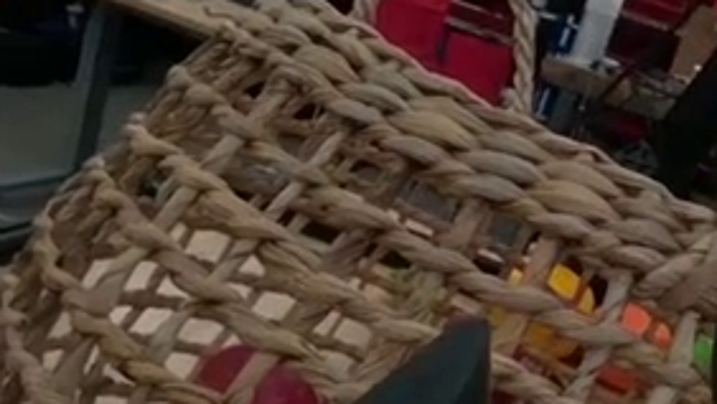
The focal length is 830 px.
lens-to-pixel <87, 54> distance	3.04 m
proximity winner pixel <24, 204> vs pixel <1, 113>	pixel <24, 204>
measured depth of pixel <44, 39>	3.99 m
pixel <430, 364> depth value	0.09 m
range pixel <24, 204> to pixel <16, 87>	1.35 m
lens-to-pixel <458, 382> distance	0.08 m
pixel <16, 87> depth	4.16 m
